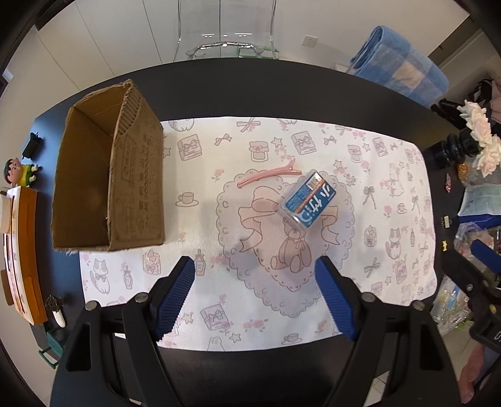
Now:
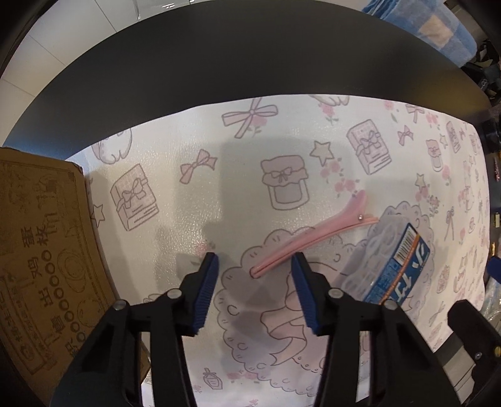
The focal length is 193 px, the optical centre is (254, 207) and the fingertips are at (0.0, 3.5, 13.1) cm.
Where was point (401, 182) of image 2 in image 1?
[322, 161]
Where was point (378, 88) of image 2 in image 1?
[320, 116]
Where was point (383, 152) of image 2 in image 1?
[311, 146]
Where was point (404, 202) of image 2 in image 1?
[323, 171]
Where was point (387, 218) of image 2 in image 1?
[308, 173]
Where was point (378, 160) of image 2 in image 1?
[307, 149]
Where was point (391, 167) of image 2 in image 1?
[316, 153]
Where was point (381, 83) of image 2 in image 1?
[321, 113]
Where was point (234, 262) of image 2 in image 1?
[231, 179]
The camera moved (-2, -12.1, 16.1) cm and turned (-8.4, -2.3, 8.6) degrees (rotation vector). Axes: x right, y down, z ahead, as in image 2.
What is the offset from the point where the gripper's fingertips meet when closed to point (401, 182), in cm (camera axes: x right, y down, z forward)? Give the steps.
Same point in image 1: (322, 161)
Lens distortion: too large to triangulate
Depth by eye ≈ 13.7 cm
Right of the camera ≈ 13.3 cm
Down from the camera ≈ -2.3 cm
From the fingertips = (right, down, depth) - fingertips = (13.3, -2.3, 13.7) - (0.0, 3.5, 13.1) = (13.3, -5.8, 0.6) cm
Between the fingers? no
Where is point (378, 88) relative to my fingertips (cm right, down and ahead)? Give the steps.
Same point in image 1: (320, 116)
Lens distortion: too large to triangulate
Depth by eye ≈ 13.7 cm
Right of the camera ≈ 12.5 cm
Down from the camera ≈ -12.0 cm
From the fingertips = (right, down, depth) - fingertips = (12.5, -12.0, 13.7) - (0.0, 3.5, 13.1) = (12.5, -15.5, 0.6) cm
Between the fingers? no
